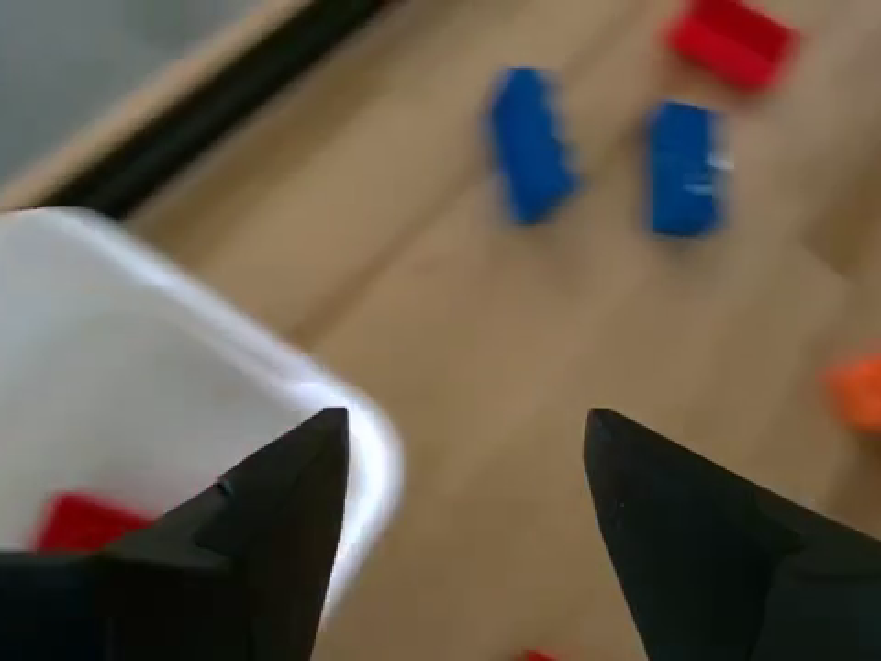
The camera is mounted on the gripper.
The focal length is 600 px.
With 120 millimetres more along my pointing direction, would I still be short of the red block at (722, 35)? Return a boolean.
true
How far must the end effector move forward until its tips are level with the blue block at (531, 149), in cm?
17.8 centimetres
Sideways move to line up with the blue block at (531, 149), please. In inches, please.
right: 1.5 inches
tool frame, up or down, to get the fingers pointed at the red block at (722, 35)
up
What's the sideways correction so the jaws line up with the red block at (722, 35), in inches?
right: 5.9 inches
